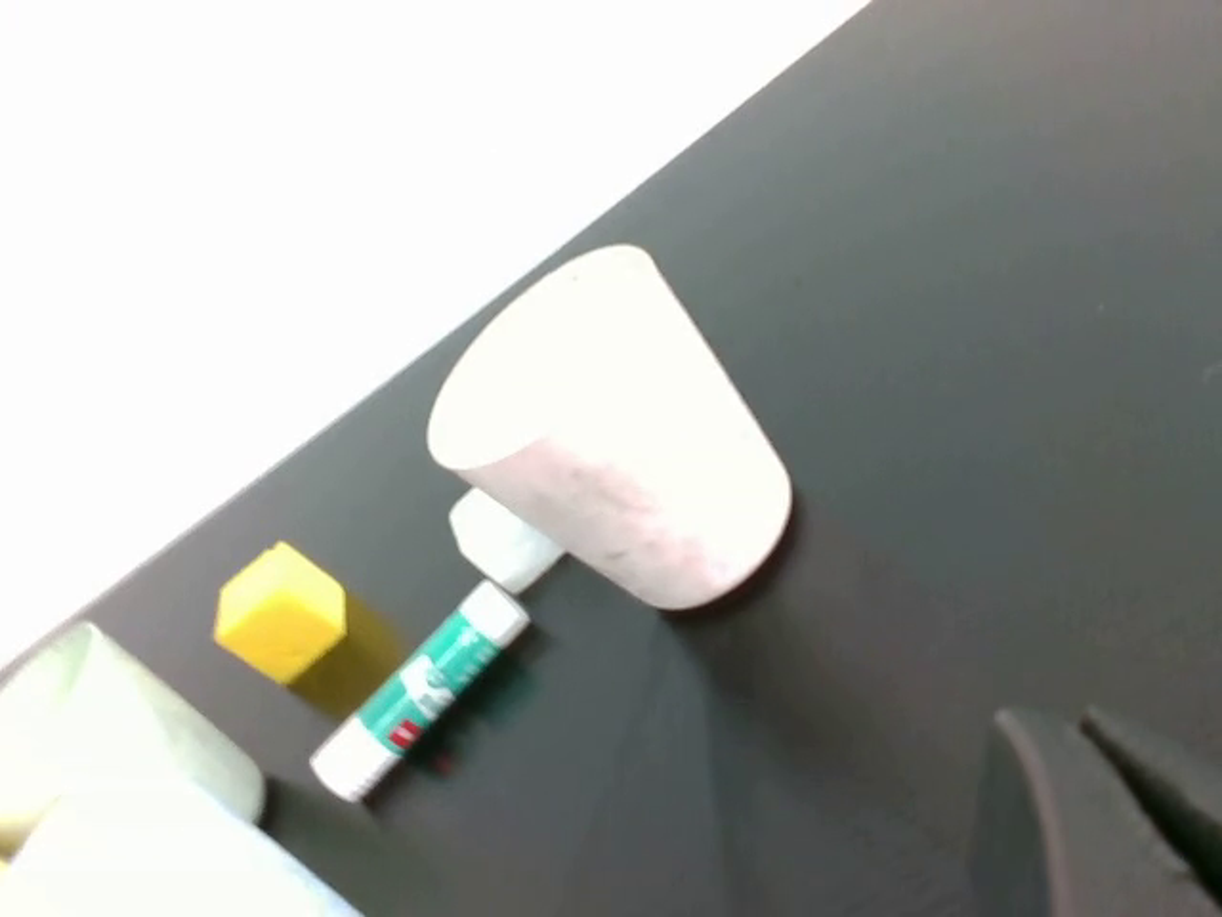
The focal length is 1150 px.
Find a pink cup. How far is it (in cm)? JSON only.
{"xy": [611, 461], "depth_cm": 25.4}
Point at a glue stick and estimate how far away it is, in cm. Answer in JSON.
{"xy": [422, 694], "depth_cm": 34.2}
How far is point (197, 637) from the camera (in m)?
0.52
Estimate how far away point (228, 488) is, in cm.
67.3
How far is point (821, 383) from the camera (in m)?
0.31
